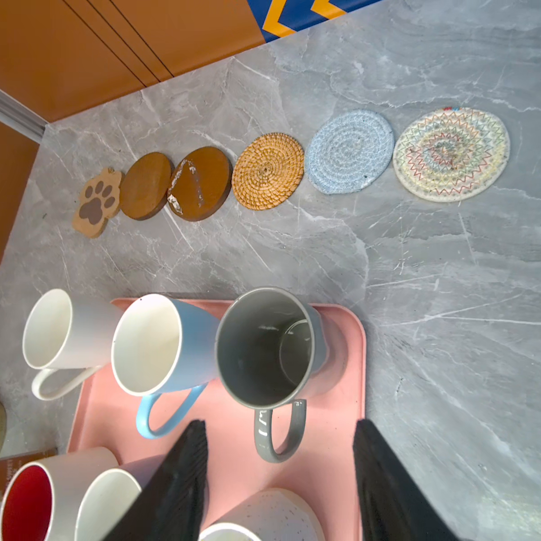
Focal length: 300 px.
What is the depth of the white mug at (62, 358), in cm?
33.1
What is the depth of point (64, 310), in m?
0.361
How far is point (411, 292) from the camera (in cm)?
29.7
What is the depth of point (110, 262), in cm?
48.7
